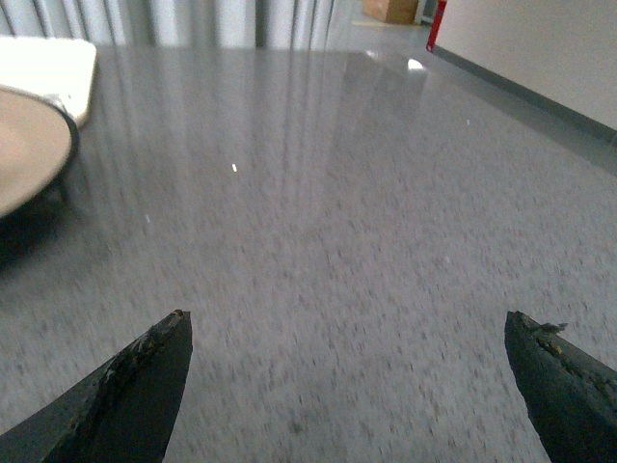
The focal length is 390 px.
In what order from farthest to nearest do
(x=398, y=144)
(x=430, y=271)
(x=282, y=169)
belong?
(x=398, y=144) > (x=282, y=169) > (x=430, y=271)

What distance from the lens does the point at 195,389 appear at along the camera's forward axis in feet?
0.554

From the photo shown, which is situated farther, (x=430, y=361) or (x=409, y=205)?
(x=409, y=205)

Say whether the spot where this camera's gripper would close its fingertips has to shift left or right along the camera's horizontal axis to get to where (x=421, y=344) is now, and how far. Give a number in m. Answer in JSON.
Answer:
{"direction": "right", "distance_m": 0.052}

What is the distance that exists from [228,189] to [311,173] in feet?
0.258

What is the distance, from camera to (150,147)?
1.119ft

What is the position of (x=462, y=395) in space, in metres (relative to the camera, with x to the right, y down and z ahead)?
(0.073, 0.076, 0.182)

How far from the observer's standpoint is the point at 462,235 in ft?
0.949

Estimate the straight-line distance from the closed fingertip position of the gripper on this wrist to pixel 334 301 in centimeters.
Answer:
12.2

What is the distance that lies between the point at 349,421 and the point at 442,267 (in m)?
0.129

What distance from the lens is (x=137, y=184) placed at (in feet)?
0.957

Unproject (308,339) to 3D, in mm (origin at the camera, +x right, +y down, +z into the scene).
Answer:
(0, 53, 198)

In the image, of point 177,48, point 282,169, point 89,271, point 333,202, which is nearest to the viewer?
point 89,271

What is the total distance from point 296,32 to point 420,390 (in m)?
0.639

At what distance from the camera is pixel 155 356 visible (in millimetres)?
79

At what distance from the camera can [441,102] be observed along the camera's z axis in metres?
0.552

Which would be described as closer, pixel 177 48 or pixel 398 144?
pixel 398 144

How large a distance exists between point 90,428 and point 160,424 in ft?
0.084

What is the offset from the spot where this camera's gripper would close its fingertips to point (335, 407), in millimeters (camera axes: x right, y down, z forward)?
(4, 54, 70)

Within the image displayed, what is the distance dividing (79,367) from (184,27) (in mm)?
582

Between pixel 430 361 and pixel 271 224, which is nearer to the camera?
pixel 430 361

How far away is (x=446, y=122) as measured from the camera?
0.489m

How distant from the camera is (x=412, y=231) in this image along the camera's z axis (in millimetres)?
285

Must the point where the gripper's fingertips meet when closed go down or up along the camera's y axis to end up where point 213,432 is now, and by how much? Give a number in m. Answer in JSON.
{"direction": "down", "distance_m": 0.058}

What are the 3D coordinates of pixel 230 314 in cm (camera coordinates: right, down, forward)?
(-4.1, 4.2, 20.4)

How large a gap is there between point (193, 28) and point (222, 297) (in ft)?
1.826

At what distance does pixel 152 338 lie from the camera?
0.084m
